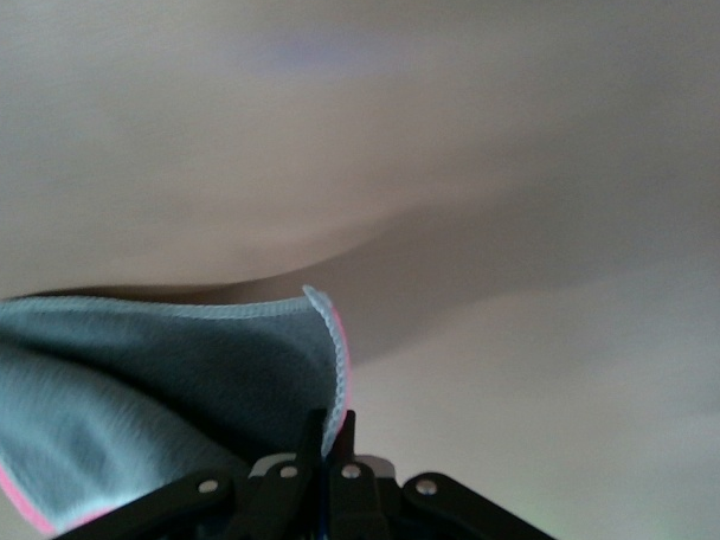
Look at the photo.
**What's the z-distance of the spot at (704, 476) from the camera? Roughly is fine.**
33 cm

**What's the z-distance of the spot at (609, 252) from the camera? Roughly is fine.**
21 cm

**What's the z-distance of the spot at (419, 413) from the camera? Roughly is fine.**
27 cm

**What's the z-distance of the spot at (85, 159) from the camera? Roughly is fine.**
17 cm

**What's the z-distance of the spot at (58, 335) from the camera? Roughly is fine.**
19 cm

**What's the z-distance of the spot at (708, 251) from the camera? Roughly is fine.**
21 cm

